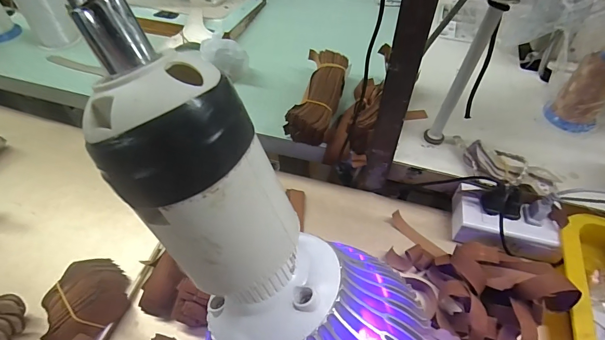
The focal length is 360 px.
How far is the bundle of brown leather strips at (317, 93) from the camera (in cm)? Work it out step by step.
Edges: (333, 51), (299, 143)
True span ≈ 14.9 cm
Apparent span = sqrt((333 - 299)^2 + (143 - 51)^2) = 98 px
Depth = focal length * true span / apparent span = 360 * 14.9 / 98 = 54.7 cm
